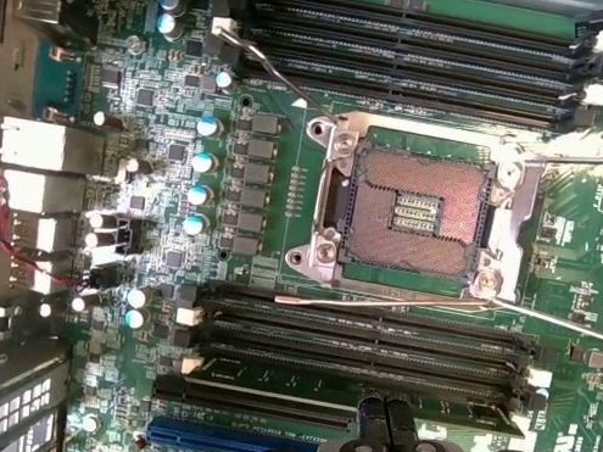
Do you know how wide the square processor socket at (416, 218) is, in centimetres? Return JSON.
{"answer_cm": 5.8}
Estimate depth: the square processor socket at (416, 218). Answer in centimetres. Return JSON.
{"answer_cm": 20.6}
